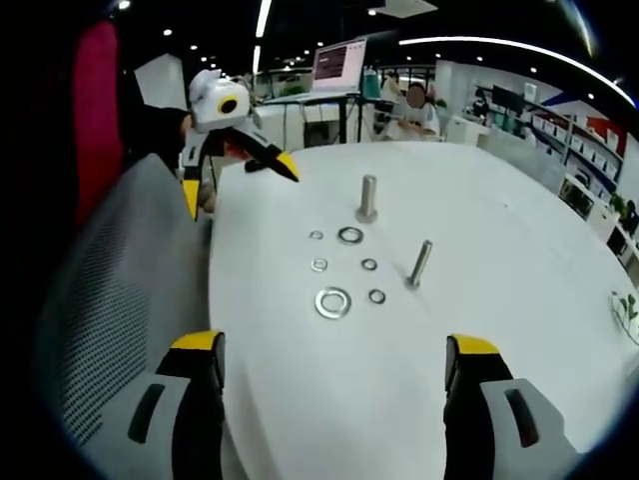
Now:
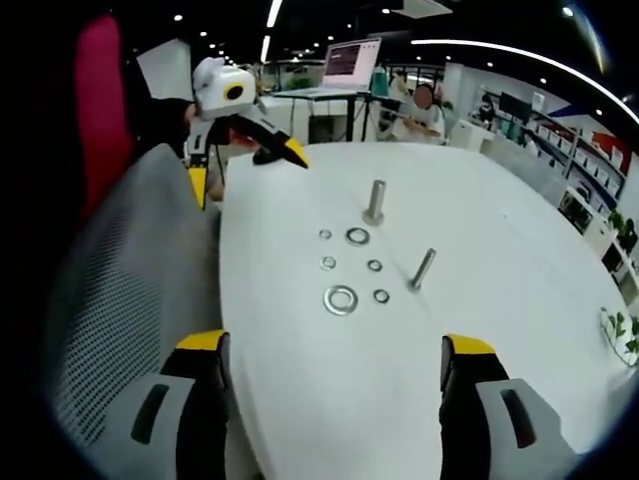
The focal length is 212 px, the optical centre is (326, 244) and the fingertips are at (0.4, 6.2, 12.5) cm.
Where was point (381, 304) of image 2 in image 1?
[377, 305]
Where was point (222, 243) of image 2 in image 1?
[213, 251]
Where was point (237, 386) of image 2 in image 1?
[234, 387]
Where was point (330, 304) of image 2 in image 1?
[322, 307]
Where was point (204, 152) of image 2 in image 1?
[197, 164]
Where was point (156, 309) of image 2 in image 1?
[150, 313]
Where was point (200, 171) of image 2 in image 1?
[193, 183]
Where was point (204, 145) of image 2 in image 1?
[198, 157]
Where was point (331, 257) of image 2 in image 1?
[323, 258]
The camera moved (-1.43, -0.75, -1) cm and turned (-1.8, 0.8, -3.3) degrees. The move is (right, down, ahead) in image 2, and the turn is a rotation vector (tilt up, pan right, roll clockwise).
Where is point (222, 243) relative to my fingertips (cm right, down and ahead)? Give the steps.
Match in image 1: (213, 251)
Lens distortion: too large to triangulate
Depth by eye ≈ 28.0 cm
Right of the camera ≈ -15.1 cm
Down from the camera ≈ -0.2 cm
Offset = (right, down, depth) − fingertips = (-15.1, -0.2, 28.0) − (0.4, 6.2, 12.5) = (-15.5, -6.4, 15.5) cm
If I closed now, would that point be between the fingertips? no
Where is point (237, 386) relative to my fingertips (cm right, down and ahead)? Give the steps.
Match in image 1: (234, 387)
Lens distortion: too large to triangulate
Depth by eye ≈ 14.7 cm
Right of the camera ≈ -8.0 cm
Down from the camera ≈ 12.8 cm
Offset = (right, down, depth) − fingertips = (-8.0, 12.8, 14.7) − (0.4, 6.2, 12.5) = (-8.4, 6.6, 2.2) cm
If I closed now, would that point be between the fingertips? no
